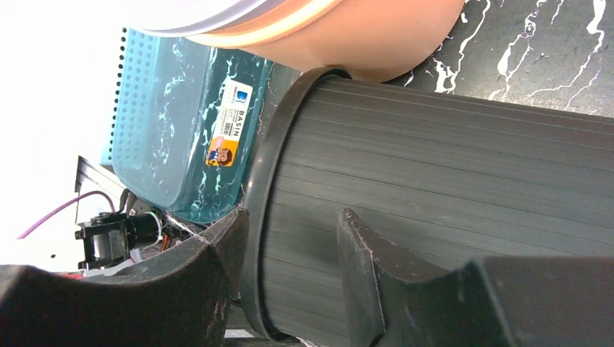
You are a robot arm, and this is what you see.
I'd like the distance from the camera to the black ribbed bin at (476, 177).
A) 7.6 cm
B) 16.6 cm
Answer: B) 16.6 cm
lateral offset of the bucket at (373, 37) from the gripper fingers?
A) right: 5.9 cm
B) left: 5.9 cm
Answer: A) right: 5.9 cm
Follow the gripper's pointing line: does it get within 4 cm of the black ribbed bin?
A) Yes
B) No
Answer: B) No
What's the along-axis gap between the gripper tips and the bucket at (373, 37)?
A) 14.5 cm
B) 6.9 cm
Answer: A) 14.5 cm
